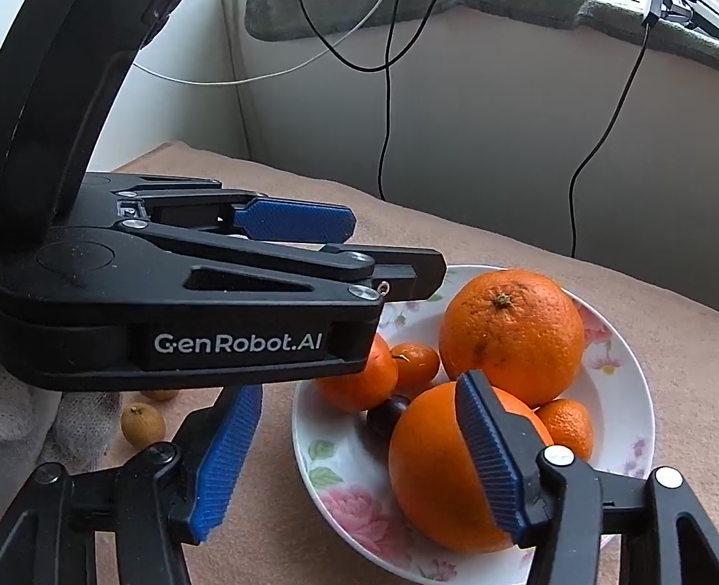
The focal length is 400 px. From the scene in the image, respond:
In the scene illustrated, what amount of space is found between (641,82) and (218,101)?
550mm

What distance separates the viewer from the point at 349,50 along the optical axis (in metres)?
0.406

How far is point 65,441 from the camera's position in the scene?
0.316 feet

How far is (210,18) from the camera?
44.2cm

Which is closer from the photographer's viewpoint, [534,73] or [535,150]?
[534,73]

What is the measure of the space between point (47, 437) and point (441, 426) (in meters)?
0.135

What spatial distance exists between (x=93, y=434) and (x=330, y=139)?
18.79 inches

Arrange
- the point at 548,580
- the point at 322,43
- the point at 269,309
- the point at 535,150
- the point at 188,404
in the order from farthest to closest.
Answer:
1. the point at 322,43
2. the point at 535,150
3. the point at 188,404
4. the point at 269,309
5. the point at 548,580

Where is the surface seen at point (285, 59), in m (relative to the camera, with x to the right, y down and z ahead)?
(-0.098, -0.308, 0.464)

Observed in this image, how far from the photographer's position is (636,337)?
226 mm

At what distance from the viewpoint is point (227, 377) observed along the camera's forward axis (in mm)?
72

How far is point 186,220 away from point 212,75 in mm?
489

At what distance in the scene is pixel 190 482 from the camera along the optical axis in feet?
0.224

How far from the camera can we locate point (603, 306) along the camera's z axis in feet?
0.811

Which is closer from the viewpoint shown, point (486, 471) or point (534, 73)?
point (486, 471)

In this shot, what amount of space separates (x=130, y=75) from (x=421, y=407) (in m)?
0.498

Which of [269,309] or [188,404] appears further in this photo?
[188,404]

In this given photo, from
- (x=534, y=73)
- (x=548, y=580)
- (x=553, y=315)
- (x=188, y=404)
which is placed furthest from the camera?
(x=534, y=73)

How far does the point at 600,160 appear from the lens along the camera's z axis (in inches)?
13.31

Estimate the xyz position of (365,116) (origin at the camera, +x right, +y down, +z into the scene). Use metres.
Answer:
(0.008, -0.212, 0.454)

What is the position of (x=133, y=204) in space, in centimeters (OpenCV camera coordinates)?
(-7.0, -2.7, 10.9)

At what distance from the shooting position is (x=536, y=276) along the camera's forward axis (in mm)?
185

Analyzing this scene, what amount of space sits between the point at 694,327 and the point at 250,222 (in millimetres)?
308
